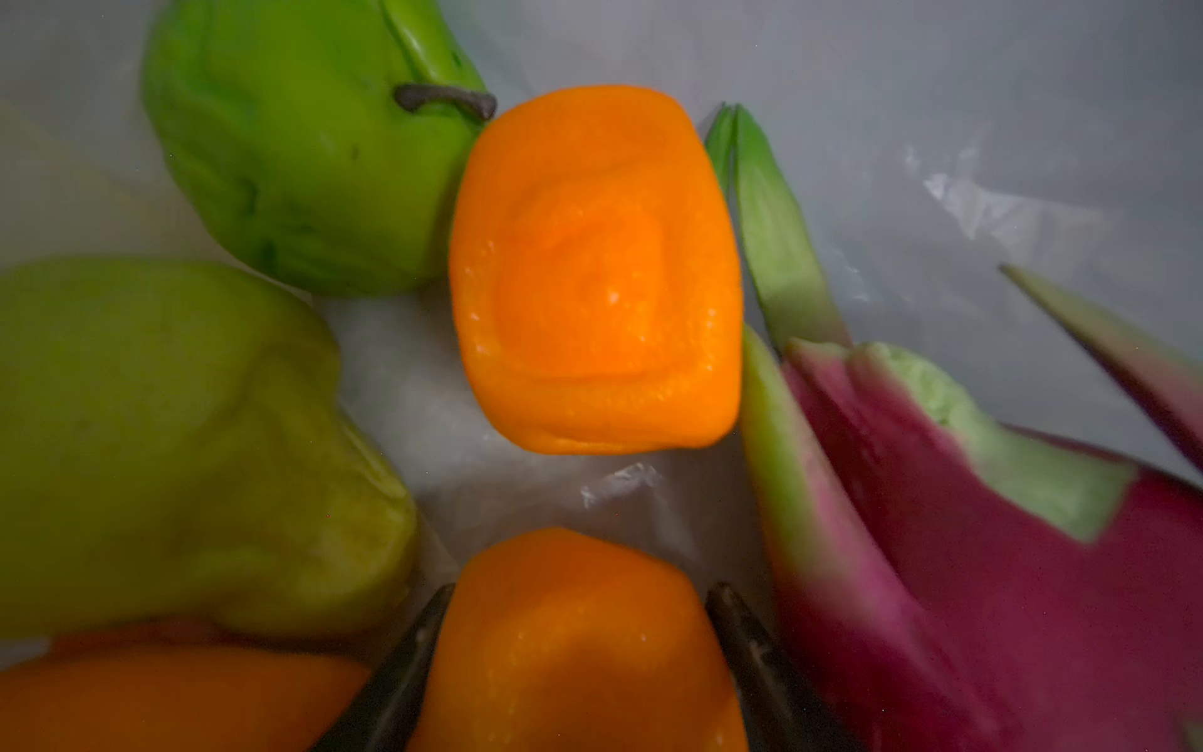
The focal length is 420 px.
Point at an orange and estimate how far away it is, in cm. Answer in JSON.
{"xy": [599, 293], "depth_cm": 6.9}
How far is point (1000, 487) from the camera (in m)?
0.06
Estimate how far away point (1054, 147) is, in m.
0.16
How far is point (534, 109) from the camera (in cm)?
7.7
